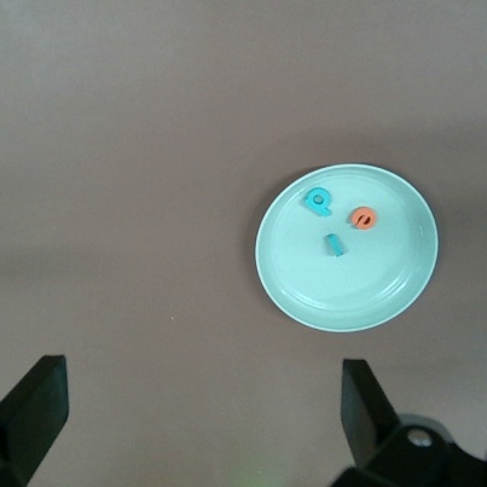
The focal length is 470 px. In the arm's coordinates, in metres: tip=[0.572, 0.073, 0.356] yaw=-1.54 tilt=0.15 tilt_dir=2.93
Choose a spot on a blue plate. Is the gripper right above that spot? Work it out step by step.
Blue plate: pixel (337, 276)
Spot straight below the gripper: (238, 167)
Offset right in the picture ≈ 0.114 m
Offset up in the picture ≈ -0.129 m
Picture right, in the arm's axes = (cos(yaw), sin(yaw)) = (cos(-1.54), sin(-1.54)) = (0.031, -1.000)
Picture up, in the arm's axes = (-sin(yaw), cos(yaw)) = (1.000, 0.031)
Move = offset right × picture right + offset up × picture up = 0.114 × (0.031, -1.000) + (-0.129) × (1.000, 0.031) = (-0.125, -0.118) m
Goal = tip + move = (0.572, 0.073) + (-0.125, -0.118) = (0.447, -0.045) m
Distance to move = √((-0.125)² + (-0.118)²) = 0.172 m
Lined up (within 0.02 m)? 0.172 ≥ 0.02, so no
